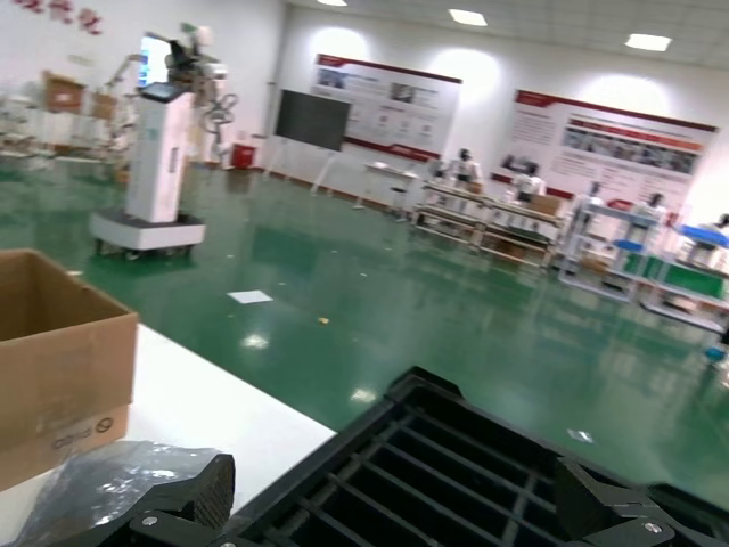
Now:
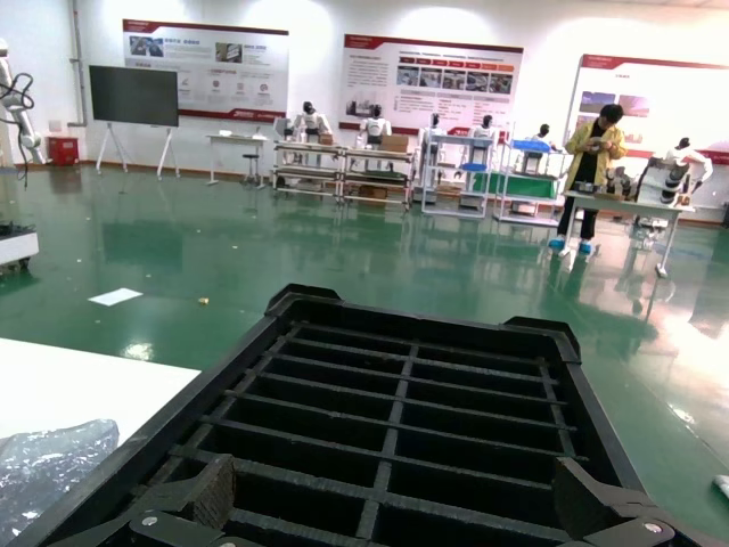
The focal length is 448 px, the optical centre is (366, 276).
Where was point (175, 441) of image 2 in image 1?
[272, 522]
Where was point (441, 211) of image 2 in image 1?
[580, 284]
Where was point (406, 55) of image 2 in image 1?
[577, 118]
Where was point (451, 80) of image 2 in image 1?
[623, 150]
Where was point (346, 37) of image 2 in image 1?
[519, 92]
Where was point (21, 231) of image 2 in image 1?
[193, 222]
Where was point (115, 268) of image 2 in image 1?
[256, 269]
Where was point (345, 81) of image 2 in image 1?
[508, 134]
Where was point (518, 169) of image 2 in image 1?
[683, 258]
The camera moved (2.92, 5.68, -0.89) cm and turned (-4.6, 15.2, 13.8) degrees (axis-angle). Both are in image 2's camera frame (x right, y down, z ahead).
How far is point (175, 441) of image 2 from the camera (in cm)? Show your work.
In image 1: (272, 522)
Lens distortion: small
Corrected for the turn = (272, 522) rotated by (4.6, -15.2, -13.8) degrees = (208, 524)
Shift in y = 524 - 441 = 83 px
Pixels from centre = 524 - 276 = 248 px
Depth = (focal length * move down - pixels from centre * move ahead) / shift = (448 * 5.68 - 248 * (-0.89)) / 83 = (2544.64 - (-220.72)) / 83 = 2765.36 / 83 = 33.3 cm
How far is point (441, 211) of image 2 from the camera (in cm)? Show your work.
In image 1: (580, 284)
Lens distortion: small
Corrected for the turn = (580, 284) rotated by (4.6, -15.2, -13.8) degrees = (441, 215)
Shift in y = 215 - 211 = 4 px, too small to triangulate
Estimated depth: about 619.3 cm
